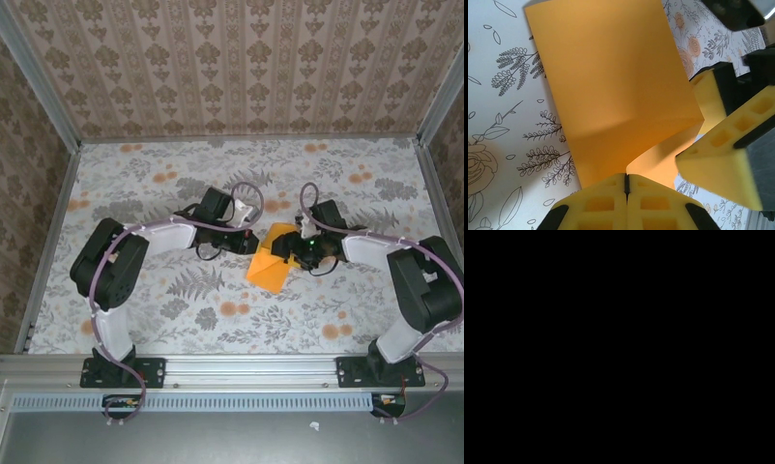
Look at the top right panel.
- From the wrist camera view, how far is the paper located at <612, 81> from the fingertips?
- Roughly 2.6 inches.
